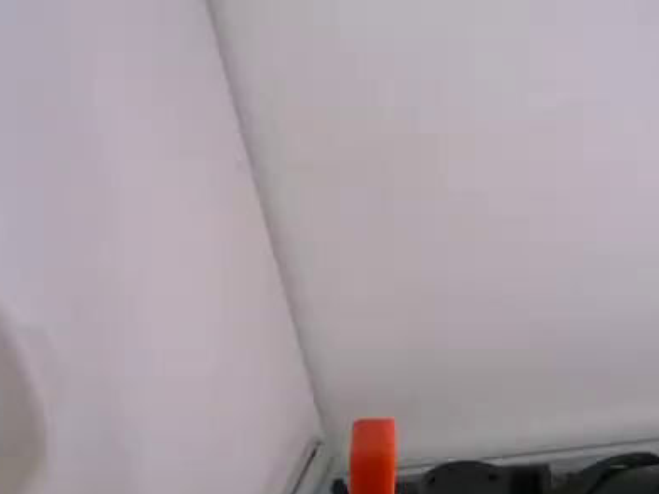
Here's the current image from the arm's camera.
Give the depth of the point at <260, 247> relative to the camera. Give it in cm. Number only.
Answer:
93.9
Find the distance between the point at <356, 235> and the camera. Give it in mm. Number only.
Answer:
956
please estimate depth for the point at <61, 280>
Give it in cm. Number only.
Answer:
53.2
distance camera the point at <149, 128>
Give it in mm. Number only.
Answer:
710
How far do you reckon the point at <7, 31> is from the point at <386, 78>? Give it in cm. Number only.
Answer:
48.5
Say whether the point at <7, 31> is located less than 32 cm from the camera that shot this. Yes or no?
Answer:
no
